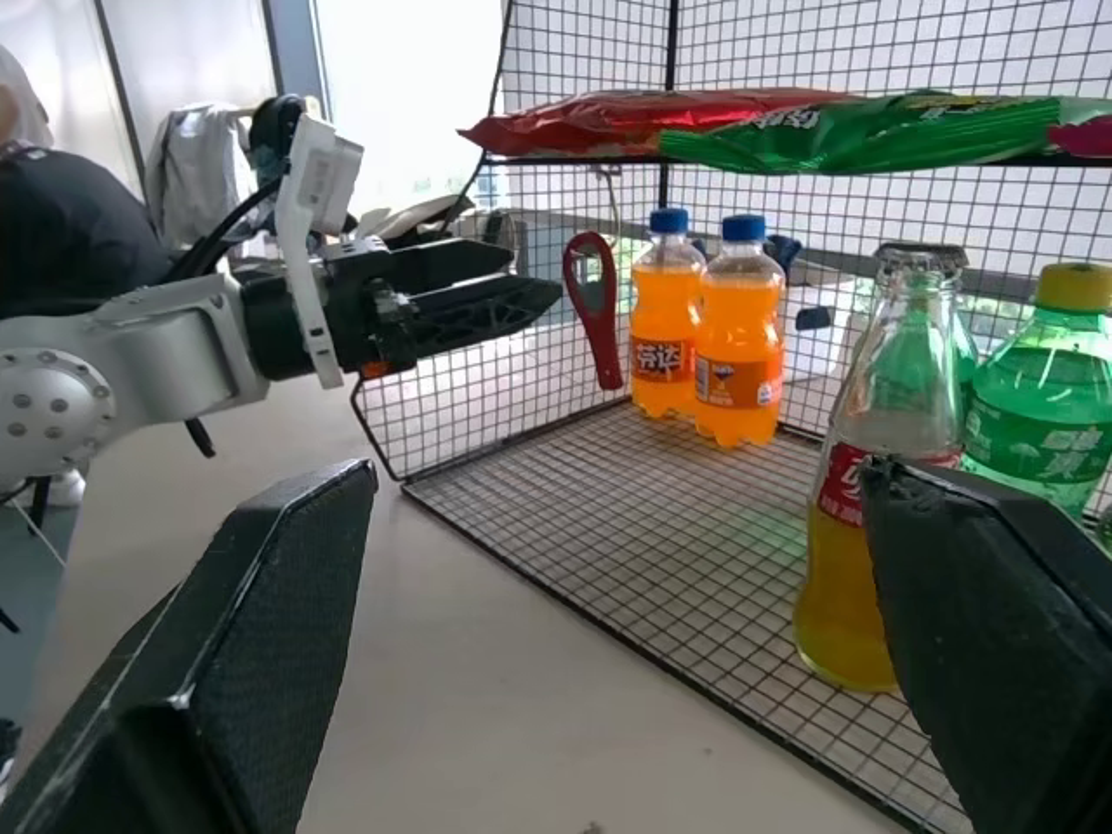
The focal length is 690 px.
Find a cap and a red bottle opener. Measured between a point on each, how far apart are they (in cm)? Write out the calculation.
Cap: pixel (1079, 287), depth: about 28.3 cm
Red bottle opener: pixel (593, 296), depth: about 37.4 cm
Offset in the image plane: about 19.7 cm
Depth offset = 37.4 - 28.3 = 9.1 cm
Distance = sqrt(offset in the image plane^2 + depth offset^2) = sqrt(19.7^2 + 9.1^2) = 21.7 cm
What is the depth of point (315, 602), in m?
0.078
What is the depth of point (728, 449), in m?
0.488
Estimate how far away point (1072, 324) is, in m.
0.291
